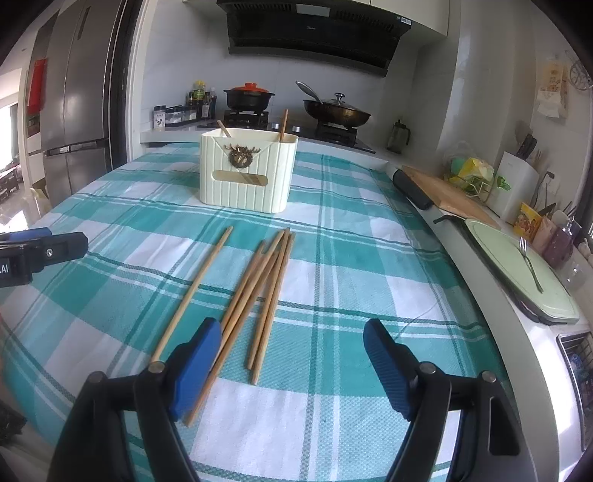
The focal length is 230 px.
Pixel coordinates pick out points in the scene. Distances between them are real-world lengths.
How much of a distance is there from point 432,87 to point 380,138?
486mm

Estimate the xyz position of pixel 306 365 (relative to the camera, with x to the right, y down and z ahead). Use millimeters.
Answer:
(9, 108, 182)

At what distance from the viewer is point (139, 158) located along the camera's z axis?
622 millimetres

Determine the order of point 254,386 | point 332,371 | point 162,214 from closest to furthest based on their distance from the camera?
point 254,386
point 332,371
point 162,214

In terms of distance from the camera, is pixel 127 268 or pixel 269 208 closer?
pixel 127 268

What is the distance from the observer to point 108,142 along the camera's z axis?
72.1cm

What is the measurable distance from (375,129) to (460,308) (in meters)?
1.26

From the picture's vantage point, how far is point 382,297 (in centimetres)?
26.8

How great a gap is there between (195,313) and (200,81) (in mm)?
1396

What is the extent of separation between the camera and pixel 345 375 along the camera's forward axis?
177 mm

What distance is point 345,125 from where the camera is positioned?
0.94 meters

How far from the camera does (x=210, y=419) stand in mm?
124

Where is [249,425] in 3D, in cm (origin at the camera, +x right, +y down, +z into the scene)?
(-3.4, 13.4, 12.8)

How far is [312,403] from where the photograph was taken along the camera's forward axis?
151 mm

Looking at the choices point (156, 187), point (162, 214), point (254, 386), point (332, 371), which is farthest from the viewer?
point (156, 187)

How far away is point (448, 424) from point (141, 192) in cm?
62.2

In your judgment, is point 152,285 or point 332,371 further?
point 152,285

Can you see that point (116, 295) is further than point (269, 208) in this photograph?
No

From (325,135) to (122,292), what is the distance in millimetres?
989

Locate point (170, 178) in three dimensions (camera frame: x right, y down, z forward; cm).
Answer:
(-30.0, -15.6, 48.5)

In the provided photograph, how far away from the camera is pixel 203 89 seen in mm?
1068

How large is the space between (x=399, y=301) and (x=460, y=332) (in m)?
0.10

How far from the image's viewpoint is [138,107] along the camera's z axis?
692mm
